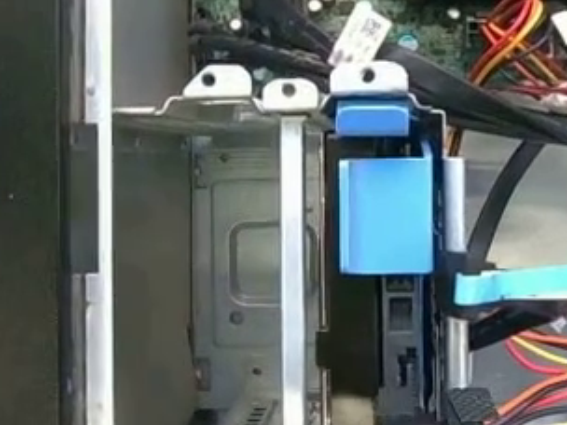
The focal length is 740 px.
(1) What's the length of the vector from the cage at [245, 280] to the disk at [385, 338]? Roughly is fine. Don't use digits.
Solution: sixteen centimetres
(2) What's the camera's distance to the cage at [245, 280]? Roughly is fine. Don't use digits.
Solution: thirty-three centimetres
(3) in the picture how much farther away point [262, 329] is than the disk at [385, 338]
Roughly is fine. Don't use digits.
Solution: fifteen centimetres
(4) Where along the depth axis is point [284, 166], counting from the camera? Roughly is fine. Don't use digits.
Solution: seventeen centimetres
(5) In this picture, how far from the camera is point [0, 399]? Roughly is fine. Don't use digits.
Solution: sixteen centimetres
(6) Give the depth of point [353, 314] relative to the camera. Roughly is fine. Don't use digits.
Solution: seventeen centimetres
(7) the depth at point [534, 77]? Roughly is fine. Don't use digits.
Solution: twenty-five centimetres
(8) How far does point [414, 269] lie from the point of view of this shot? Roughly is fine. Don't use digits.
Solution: seventeen centimetres
